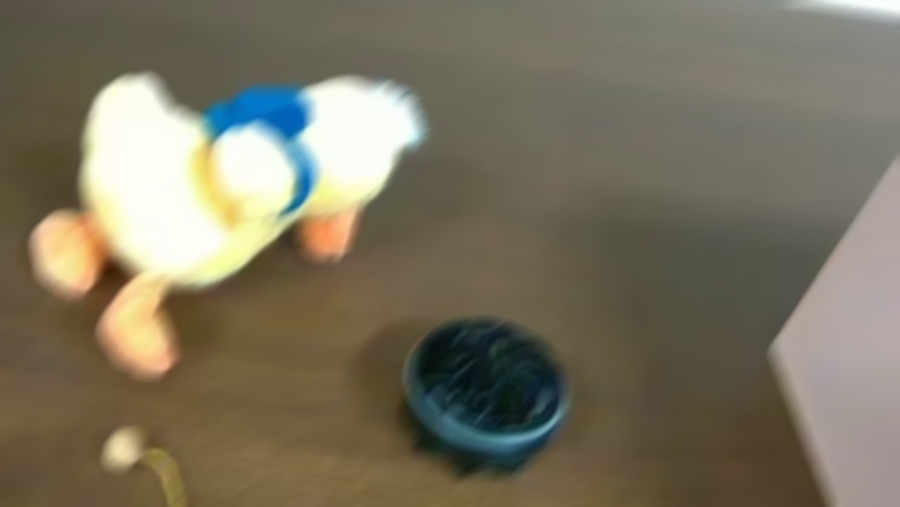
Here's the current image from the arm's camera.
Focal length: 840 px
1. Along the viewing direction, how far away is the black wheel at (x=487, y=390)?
Approx. 26.9 cm
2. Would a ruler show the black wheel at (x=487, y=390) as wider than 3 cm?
Yes
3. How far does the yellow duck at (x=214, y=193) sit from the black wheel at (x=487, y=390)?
Approx. 11.0 cm
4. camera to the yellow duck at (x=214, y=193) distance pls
Approx. 28.1 cm
